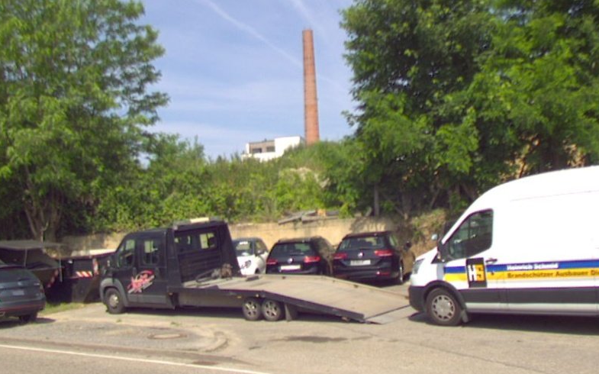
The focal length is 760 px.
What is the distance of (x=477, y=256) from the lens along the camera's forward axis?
1269 centimetres

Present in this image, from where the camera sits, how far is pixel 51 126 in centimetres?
2237

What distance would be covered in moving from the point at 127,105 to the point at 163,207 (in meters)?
4.00

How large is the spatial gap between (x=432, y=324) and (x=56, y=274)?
12.6 meters

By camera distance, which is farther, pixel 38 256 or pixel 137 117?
pixel 137 117

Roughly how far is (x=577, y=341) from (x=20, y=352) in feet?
30.1

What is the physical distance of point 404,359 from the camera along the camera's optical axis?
35.4ft

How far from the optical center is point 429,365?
1028 cm

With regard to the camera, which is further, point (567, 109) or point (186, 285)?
point (567, 109)

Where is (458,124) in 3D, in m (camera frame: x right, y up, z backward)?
(4.76, 1.78, -23.74)

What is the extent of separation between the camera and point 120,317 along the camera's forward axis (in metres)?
18.6

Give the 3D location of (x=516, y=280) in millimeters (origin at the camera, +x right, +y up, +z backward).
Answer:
(3412, -1450, -12211)

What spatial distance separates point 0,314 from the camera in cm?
1681

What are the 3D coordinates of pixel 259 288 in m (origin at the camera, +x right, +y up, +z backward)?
(-0.92, -2.21, -16.93)

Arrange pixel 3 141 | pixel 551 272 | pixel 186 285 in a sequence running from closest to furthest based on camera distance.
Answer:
pixel 551 272, pixel 186 285, pixel 3 141

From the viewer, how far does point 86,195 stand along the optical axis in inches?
1068

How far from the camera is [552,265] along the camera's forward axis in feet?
38.7

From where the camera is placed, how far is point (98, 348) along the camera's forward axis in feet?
43.3

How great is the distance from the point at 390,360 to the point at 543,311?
2.75m

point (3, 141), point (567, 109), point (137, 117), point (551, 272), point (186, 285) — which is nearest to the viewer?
point (551, 272)

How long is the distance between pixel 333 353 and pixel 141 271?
26.8 ft

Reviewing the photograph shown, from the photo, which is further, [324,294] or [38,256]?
[38,256]

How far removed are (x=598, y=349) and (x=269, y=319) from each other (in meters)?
7.20
